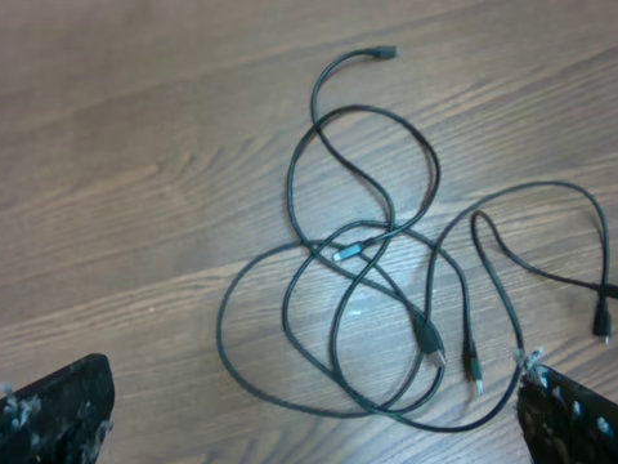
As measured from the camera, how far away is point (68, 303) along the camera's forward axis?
0.406 meters

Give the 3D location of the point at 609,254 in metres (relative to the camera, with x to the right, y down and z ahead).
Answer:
(0.302, 0.023, 0.407)

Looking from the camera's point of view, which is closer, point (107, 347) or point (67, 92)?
point (107, 347)

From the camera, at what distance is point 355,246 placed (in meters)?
0.401

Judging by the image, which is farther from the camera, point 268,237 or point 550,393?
point 268,237

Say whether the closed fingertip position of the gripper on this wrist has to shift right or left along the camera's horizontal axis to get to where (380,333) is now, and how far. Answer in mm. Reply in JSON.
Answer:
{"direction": "right", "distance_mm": 66}

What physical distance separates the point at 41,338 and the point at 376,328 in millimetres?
316

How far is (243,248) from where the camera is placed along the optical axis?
41.5 centimetres

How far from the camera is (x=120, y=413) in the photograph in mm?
383

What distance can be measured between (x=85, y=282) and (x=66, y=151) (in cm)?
14.1

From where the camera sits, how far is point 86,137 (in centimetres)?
44.4

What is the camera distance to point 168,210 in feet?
1.392

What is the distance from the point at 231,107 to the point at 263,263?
0.172 metres

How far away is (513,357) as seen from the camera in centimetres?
38.7

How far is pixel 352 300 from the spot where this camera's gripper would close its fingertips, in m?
0.311

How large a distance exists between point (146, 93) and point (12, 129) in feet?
0.473

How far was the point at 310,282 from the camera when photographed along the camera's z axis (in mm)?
406

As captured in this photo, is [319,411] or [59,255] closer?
[319,411]

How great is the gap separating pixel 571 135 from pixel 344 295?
29.8 cm

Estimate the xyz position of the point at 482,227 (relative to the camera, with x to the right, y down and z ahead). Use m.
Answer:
(0.174, -0.005, 0.415)

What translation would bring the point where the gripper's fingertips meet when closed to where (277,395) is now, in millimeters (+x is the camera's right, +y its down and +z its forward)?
(-31, 116, 289)

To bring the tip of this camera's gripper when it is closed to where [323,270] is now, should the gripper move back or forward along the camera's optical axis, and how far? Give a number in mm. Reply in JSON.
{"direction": "forward", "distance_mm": 313}

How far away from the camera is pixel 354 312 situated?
400 mm

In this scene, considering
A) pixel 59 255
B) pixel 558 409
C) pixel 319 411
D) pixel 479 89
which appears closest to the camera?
pixel 558 409

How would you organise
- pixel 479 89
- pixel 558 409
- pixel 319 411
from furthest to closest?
pixel 479 89
pixel 319 411
pixel 558 409

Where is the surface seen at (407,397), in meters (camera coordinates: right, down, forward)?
(0.091, 0.152, 0.382)

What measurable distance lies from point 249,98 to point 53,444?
0.414 metres
